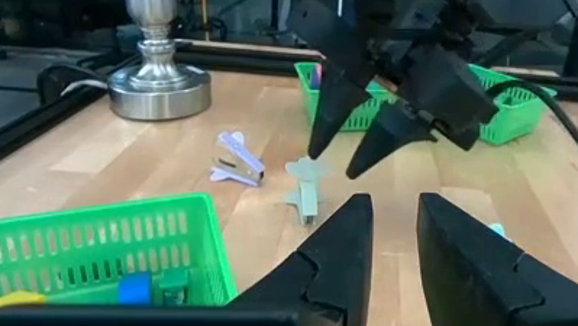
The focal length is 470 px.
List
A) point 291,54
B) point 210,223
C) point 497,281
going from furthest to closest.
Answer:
point 291,54 → point 210,223 → point 497,281

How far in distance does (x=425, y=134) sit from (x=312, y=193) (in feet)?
0.371

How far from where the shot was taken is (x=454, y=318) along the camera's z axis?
78 millimetres

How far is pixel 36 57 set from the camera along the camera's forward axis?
3694 mm

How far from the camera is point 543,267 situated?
0.066m

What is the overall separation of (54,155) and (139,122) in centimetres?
10.6

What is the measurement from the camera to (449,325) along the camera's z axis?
3.13 inches

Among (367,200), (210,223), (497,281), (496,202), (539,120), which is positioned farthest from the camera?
(539,120)

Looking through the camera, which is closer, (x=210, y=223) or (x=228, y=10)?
(x=210, y=223)

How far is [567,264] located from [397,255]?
140mm

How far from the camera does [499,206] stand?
43.3 centimetres

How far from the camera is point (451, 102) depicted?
1.039 feet

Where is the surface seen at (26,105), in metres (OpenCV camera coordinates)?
(-1.482, -0.338, 2.854)

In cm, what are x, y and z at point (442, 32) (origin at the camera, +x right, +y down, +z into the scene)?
(11.2, -9.5, 32.7)

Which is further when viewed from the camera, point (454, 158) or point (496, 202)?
point (454, 158)

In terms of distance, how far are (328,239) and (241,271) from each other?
11.39 inches

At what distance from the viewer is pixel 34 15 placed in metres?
3.593

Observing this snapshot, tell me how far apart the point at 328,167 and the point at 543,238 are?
0.723 feet

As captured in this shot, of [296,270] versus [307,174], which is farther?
[307,174]

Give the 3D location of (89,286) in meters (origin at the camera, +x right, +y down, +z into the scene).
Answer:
(-0.132, 0.082, 0.339)

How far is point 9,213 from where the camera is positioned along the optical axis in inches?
16.51

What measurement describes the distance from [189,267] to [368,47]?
0.203 metres

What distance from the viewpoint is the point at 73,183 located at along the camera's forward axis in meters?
0.463
